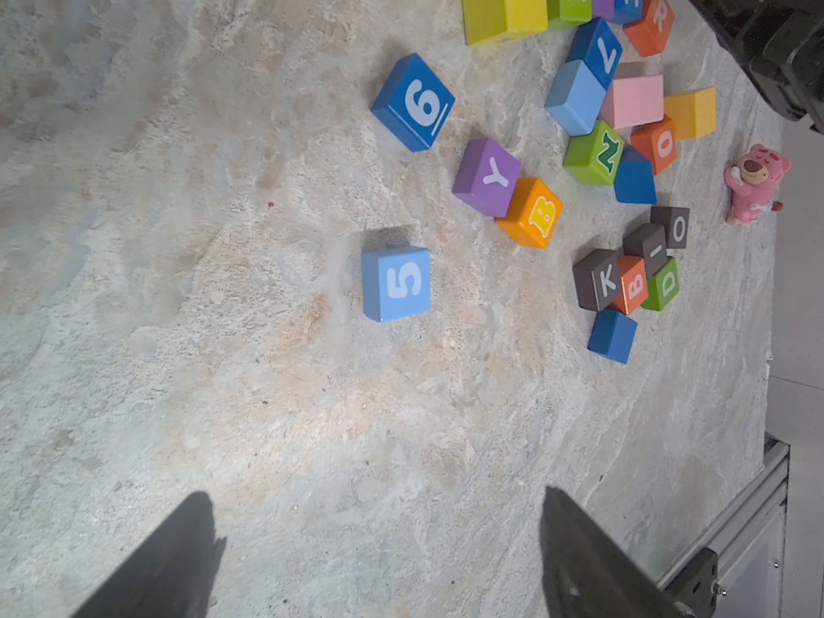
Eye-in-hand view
Q1. Sweeping the cube near (397, 270) away from the plain pink block near (634, 100) means moving it which way in the image, right or left?
A1. left

Q2. From the camera's view, which way should the cube near (397, 270) be slid if it is meant to get closer to the plain pink block near (634, 100) sideways: right or left?
A2. right

